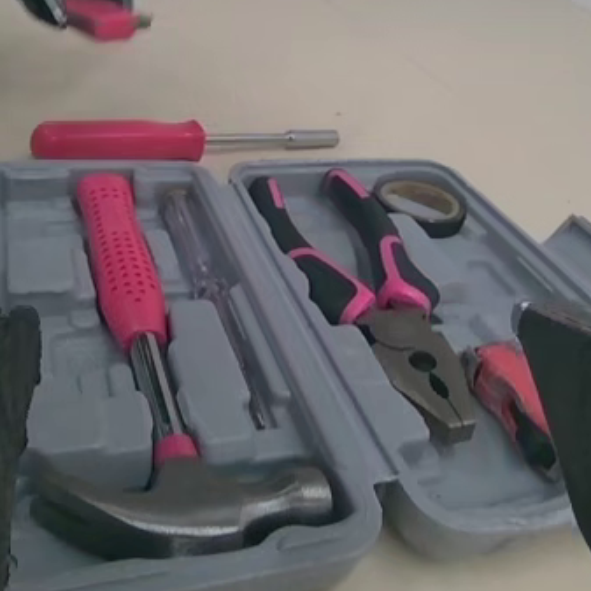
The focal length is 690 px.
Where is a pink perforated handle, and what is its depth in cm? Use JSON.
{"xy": [127, 284], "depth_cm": 23.5}
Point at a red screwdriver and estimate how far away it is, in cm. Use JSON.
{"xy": [100, 137], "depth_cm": 33.2}
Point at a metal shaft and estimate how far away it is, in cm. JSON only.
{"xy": [299, 137], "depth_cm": 38.8}
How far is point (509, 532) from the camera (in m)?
0.176
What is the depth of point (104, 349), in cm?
22.2
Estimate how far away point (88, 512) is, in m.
0.168
